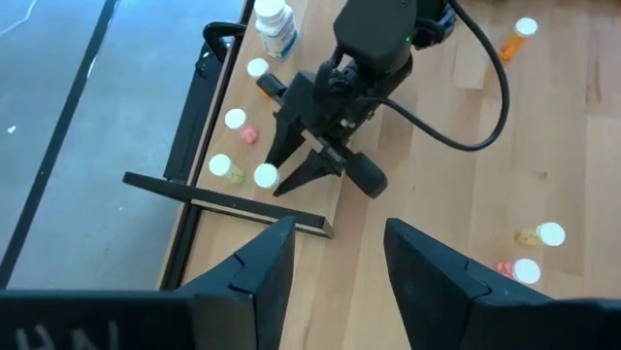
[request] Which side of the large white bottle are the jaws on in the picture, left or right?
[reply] right
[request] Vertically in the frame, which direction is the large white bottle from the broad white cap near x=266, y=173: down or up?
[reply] up
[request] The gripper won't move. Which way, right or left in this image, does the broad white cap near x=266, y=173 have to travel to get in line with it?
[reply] right
